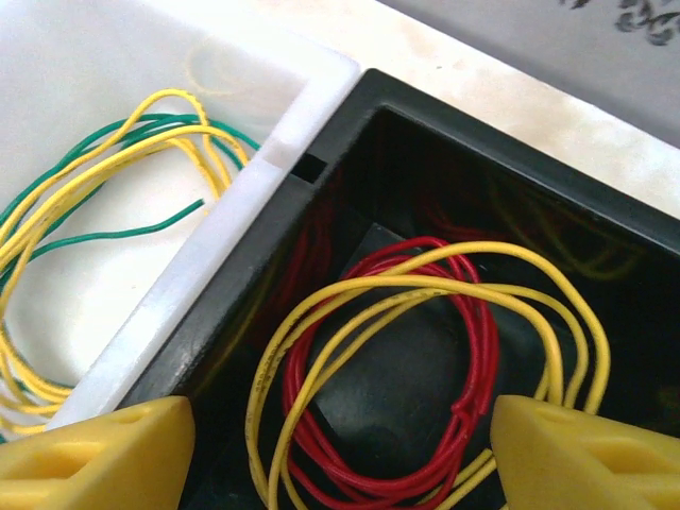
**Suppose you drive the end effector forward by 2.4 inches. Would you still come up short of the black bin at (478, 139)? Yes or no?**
no

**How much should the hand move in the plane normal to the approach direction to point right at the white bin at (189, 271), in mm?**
The gripper should go 36 millimeters to the left and 27 millimeters up.

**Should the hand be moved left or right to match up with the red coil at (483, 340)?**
Looks like right.

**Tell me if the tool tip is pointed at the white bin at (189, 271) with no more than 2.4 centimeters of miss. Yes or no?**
no

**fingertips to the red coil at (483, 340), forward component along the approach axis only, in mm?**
51 millimeters or so.

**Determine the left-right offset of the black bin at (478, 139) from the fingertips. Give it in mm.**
35 millimeters to the right, more or less.

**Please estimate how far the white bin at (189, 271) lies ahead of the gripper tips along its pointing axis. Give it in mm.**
Roughly 19 millimeters.

